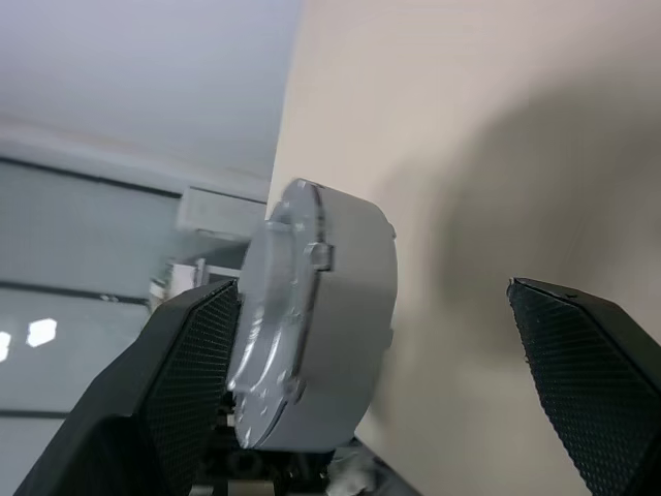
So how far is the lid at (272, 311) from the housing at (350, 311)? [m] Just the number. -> 0.021
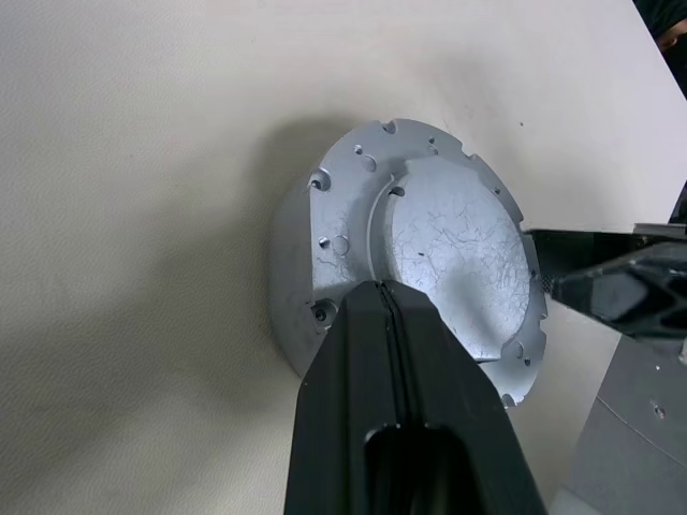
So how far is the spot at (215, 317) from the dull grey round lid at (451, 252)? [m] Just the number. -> 0.066
